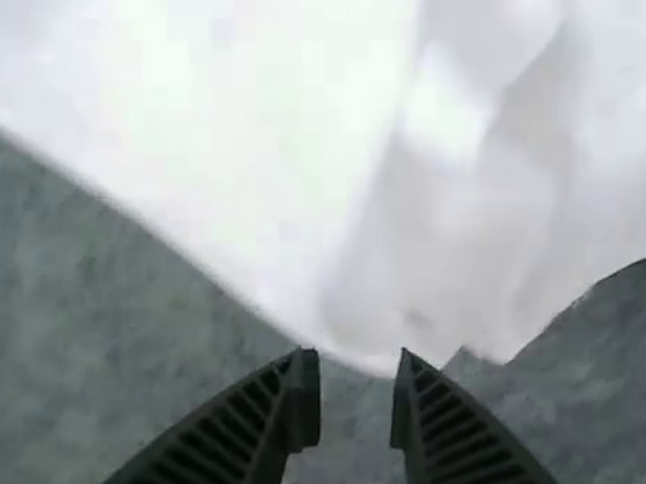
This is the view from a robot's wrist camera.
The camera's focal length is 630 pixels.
Range to pixel (x=168, y=68)? 14.9 cm.
Give me the depth of pixel (x=308, y=356). 13.0 cm.
How much distance separates the camera from pixel (x=480, y=35)? 13.7 cm.
Any idea how far pixel (x=429, y=253) is from pixel (x=168, y=68)? 7.7 cm.
Is pixel (x=645, y=370) out past 10 cm from the camera? Yes.
Estimate, in the real 3D scene, the distance from pixel (x=189, y=2) to pixel (x=308, y=356). 8.1 cm.
closer one? pixel (x=290, y=335) / pixel (x=189, y=2) Pixel (x=189, y=2).
How much is the distance from pixel (x=290, y=335) to pixel (x=645, y=370)? 9.8 cm.
